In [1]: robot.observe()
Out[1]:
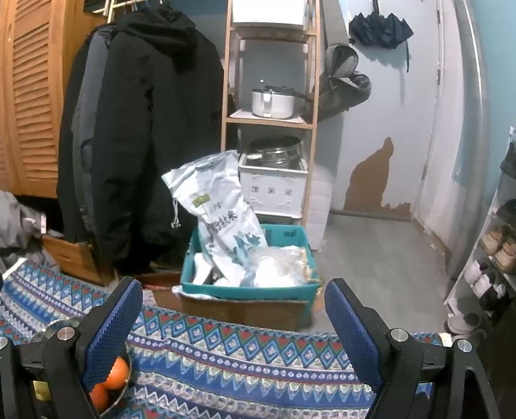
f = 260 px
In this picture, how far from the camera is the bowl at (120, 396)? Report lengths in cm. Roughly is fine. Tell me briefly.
26 cm, roughly.
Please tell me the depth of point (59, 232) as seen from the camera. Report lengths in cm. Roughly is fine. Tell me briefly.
Roughly 94 cm.
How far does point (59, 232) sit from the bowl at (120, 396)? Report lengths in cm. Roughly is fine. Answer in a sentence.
My estimate is 100 cm.
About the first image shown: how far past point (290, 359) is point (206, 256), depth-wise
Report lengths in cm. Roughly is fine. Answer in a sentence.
Point (206, 256) is 29 cm farther back.
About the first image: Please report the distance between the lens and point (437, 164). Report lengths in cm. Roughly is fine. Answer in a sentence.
It's about 143 cm away.
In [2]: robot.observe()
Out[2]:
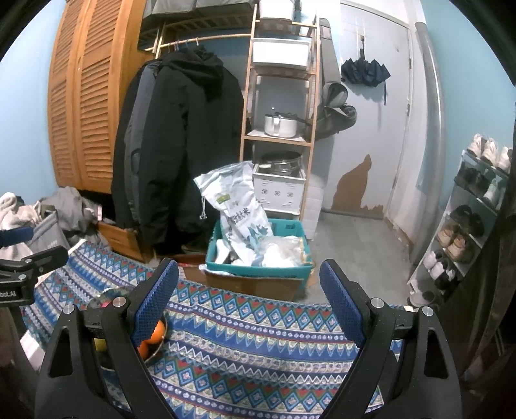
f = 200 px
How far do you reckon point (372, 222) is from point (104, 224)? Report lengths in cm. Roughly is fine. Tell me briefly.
207 cm
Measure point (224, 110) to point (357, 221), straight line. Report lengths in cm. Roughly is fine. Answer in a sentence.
They're about 143 cm apart.
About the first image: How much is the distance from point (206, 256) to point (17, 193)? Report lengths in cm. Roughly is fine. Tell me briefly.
roughly 93 cm
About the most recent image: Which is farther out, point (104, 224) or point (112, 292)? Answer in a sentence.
It's point (104, 224).
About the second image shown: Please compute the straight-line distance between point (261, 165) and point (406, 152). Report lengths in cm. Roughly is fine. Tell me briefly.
138 cm or so.
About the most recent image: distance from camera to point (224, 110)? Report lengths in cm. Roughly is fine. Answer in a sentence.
The depth is 79 cm.
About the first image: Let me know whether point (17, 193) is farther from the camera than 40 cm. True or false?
true
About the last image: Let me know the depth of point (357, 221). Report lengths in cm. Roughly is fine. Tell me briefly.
159 cm.
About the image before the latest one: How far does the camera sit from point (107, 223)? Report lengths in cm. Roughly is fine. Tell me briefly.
Roughly 63 cm from the viewpoint.
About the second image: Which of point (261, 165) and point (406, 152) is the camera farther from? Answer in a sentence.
Point (406, 152) is the farther one.
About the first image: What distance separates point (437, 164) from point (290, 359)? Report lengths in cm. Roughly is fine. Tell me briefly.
166 cm or so.
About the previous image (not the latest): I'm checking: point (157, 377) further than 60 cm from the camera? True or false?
false
